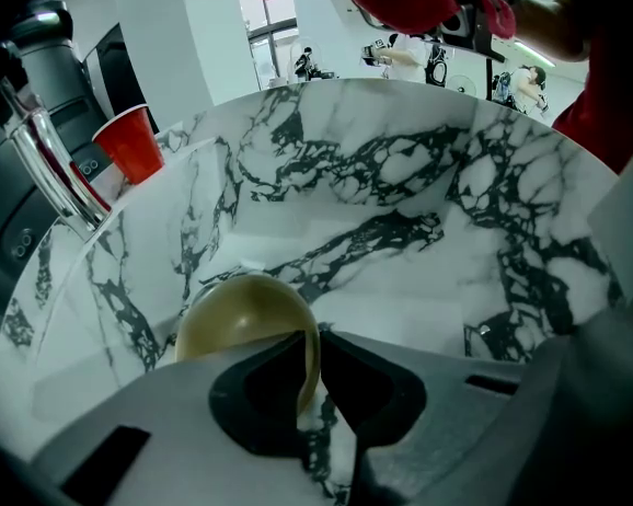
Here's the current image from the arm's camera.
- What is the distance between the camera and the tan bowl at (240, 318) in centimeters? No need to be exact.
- Approximately 13 centimeters.
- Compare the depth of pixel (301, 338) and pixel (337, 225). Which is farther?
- pixel (337, 225)
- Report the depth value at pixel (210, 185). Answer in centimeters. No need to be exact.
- 19 centimeters or so.
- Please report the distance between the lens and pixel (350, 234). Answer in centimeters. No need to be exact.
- Pixel (350, 234) sits about 21 centimeters away.
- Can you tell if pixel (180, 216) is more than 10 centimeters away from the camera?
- Yes
